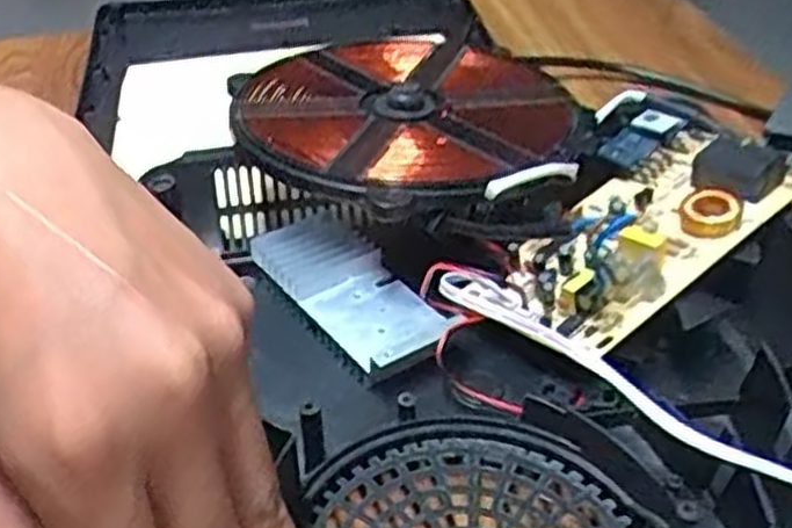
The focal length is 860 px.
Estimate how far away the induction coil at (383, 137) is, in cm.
40.6
